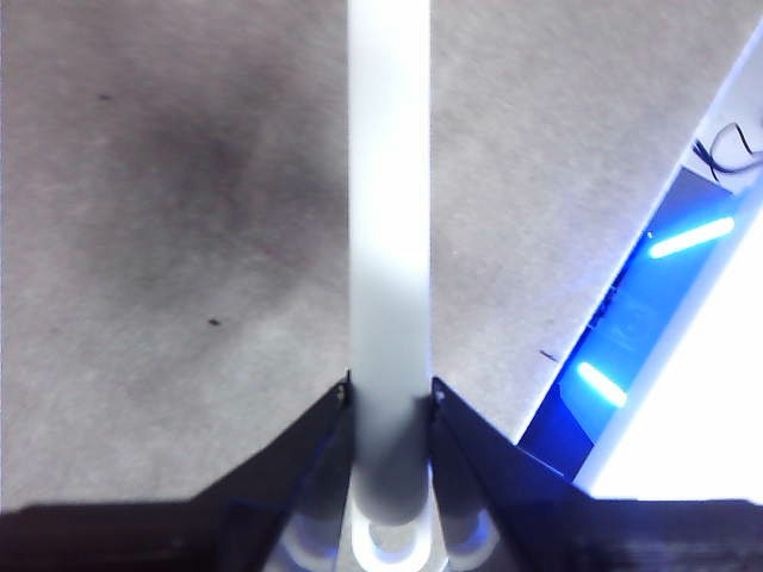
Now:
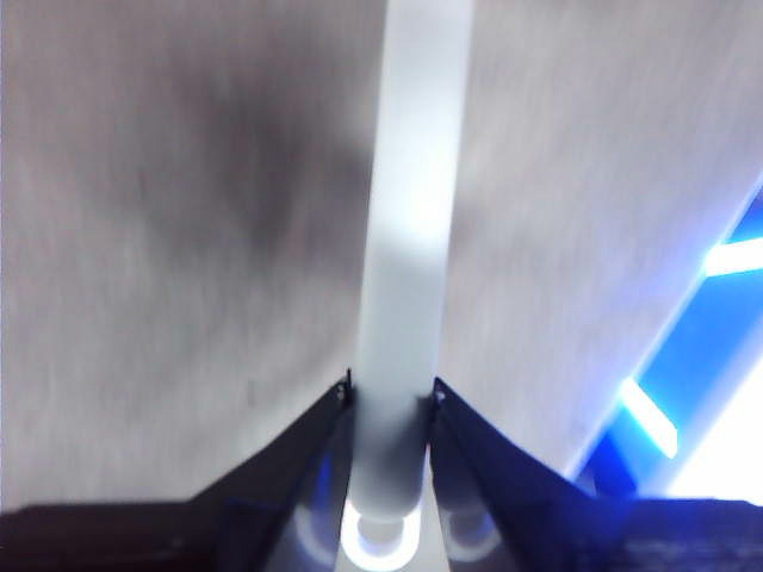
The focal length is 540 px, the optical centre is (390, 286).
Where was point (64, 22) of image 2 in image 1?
out of view
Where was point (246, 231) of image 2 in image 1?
[202, 152]
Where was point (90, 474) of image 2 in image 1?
[32, 419]
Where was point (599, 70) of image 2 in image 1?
out of view
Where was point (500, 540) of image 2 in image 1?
on the gripper
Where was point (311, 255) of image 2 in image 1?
[272, 175]
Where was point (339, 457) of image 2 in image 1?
on the gripper
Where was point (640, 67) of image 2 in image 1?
out of view
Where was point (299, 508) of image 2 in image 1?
on the gripper
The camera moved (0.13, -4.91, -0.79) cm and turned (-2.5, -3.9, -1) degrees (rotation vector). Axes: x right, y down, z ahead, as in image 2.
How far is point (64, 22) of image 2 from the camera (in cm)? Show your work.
In image 1: out of view, so can't triangulate
Estimated depth ≈ 27.9 cm
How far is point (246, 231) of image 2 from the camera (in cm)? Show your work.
In image 1: (202, 152)
Lens distortion: small
Without the rotation = (202, 152) rotated by (2.5, 3.9, 1) degrees = (243, 127)
Parallax in y = 127 - 231 = -104 px
Pixels from centre = 127 - 286 = -159 px
Depth = (focal length × move down - pixels from centre × move ahead) / parallax = (540 × (-4.91) - (-159) × (-0.79)) / (-104) = (-2651.4 - 125.61) / (-104) = -2777.01 / (-104) = 26.7 cm
